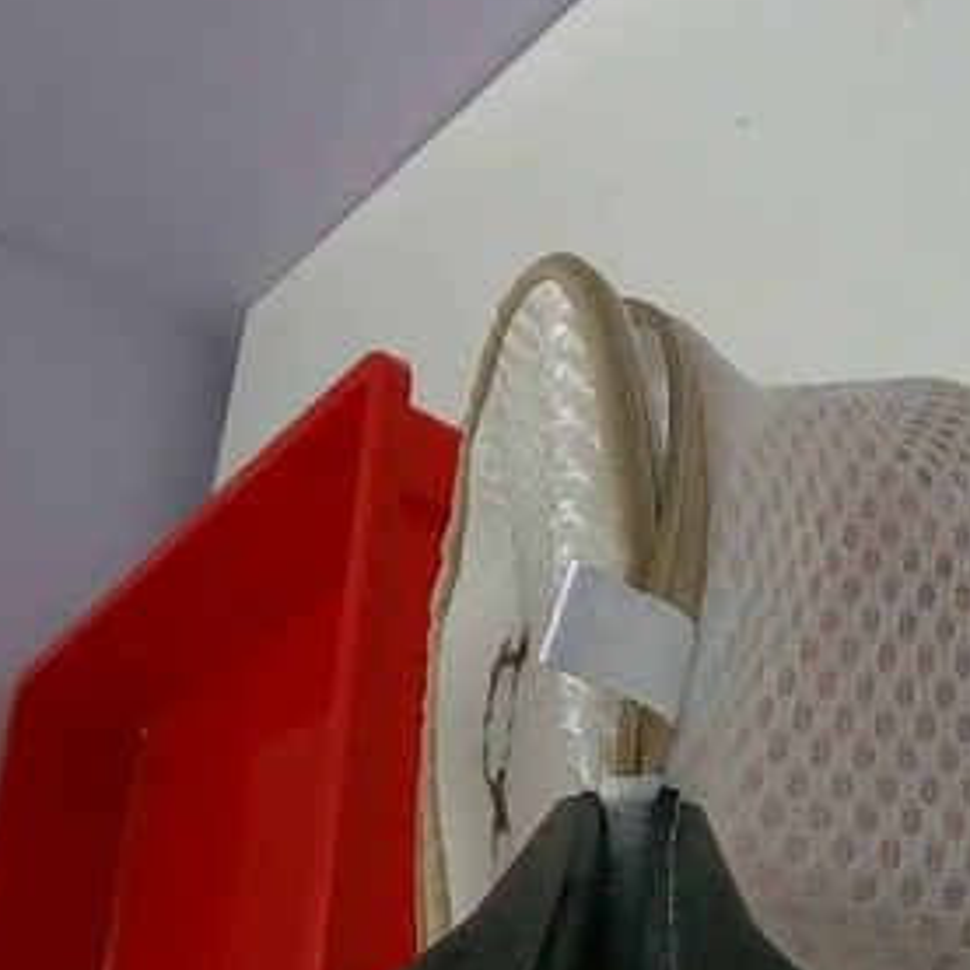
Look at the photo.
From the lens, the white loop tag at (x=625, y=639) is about 14.7 centimeters away.
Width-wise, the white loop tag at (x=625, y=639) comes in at 1.1 centimeters.
